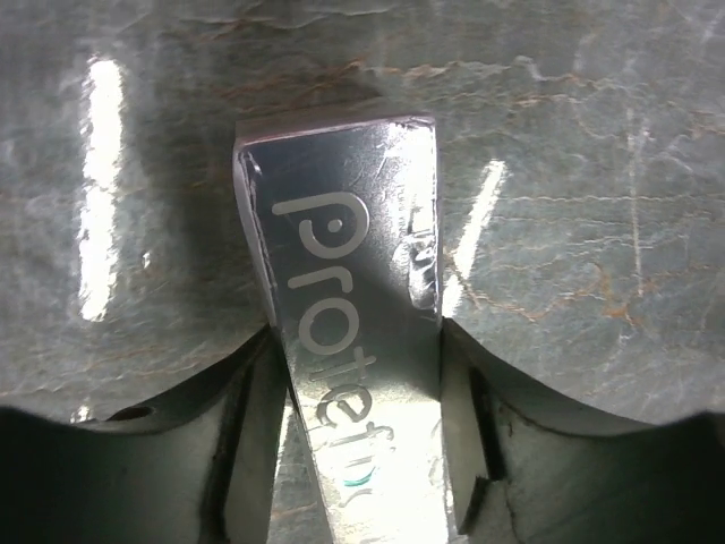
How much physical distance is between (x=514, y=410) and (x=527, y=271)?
0.377 feet

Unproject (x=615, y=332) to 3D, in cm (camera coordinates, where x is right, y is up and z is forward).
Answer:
(12.0, -2.9, 21.4)

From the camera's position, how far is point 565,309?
19.6cm

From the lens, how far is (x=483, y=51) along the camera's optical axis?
0.438 ft

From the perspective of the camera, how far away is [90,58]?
0.104 meters

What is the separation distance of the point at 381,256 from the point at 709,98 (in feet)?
0.510

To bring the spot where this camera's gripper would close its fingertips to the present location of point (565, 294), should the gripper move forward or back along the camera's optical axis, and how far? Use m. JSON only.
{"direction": "forward", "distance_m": 0.042}

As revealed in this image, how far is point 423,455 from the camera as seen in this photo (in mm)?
144

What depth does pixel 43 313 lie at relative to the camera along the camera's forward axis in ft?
0.414

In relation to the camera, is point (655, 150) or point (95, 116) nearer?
point (95, 116)

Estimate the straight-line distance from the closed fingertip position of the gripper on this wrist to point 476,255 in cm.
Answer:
5.2

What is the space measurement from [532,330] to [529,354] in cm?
1.3

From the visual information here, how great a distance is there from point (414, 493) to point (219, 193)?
118 millimetres

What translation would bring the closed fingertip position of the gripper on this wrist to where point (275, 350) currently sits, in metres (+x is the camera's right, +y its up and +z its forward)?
(-0.024, -0.003, -0.025)

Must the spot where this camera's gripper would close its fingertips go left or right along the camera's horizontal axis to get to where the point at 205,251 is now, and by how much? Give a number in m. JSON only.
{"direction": "left", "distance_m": 0.047}

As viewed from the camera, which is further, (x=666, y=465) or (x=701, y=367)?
(x=701, y=367)

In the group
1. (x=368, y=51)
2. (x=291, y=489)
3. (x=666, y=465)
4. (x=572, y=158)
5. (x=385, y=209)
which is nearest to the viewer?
(x=666, y=465)

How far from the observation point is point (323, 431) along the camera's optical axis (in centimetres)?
12.9

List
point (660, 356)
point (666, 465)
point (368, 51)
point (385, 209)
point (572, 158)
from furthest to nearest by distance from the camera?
1. point (660, 356)
2. point (572, 158)
3. point (368, 51)
4. point (385, 209)
5. point (666, 465)

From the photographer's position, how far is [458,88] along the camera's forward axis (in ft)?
0.447

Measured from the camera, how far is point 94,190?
117 millimetres

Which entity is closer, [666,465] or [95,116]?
[666,465]

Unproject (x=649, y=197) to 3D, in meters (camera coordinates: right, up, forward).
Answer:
(0.116, 0.032, 0.182)

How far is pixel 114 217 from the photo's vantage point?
0.398 feet

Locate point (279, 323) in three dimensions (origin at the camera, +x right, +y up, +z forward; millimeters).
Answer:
(-22, -12, 110)

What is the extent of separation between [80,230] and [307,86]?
73 mm

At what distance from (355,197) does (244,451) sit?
6.0 cm
